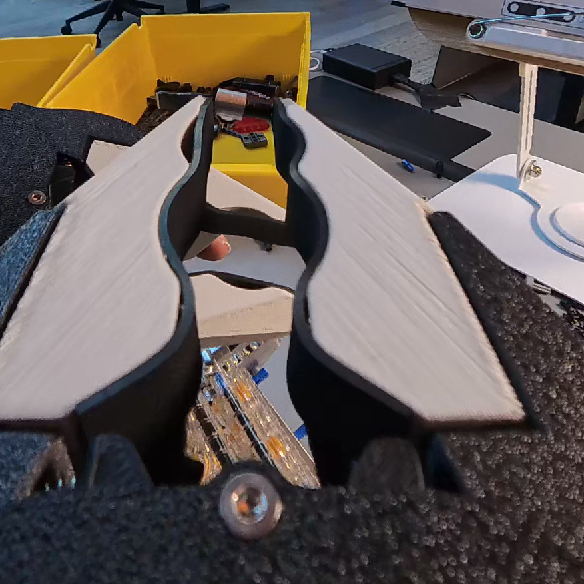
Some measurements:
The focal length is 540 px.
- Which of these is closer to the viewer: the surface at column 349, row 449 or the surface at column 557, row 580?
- the surface at column 557, row 580
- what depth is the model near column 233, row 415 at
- 0.254 meters
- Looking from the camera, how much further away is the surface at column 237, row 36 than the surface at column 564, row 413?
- 0.534 meters
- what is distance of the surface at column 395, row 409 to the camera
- 0.071 meters
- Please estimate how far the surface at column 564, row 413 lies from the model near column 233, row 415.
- 0.194 meters
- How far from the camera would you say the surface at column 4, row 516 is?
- 0.056 meters
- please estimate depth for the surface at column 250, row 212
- 0.207 meters
